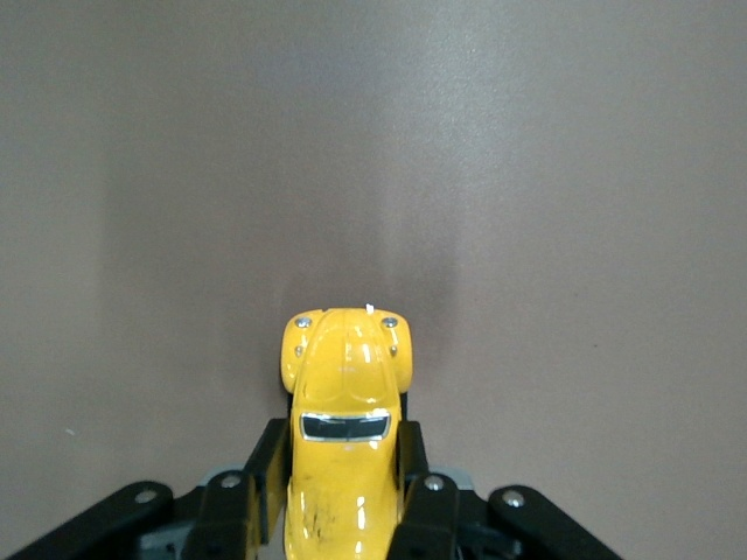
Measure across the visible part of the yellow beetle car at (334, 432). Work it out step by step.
Actual size ~ 3.3 cm
Opposite edges: (291, 432), (396, 432)
Apparent size = 396 - 291 = 105 px
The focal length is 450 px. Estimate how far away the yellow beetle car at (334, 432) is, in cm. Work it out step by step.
Distance = focal length * actual size / apparent size = 450 * 3.3 / 105 = 14.1 cm
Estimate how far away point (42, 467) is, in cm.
17.7
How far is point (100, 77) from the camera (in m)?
0.179
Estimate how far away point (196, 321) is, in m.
0.180
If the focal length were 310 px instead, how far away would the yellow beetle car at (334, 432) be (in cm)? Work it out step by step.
Distance = focal length * actual size / apparent size = 310 * 3.3 / 105 = 9.7 cm
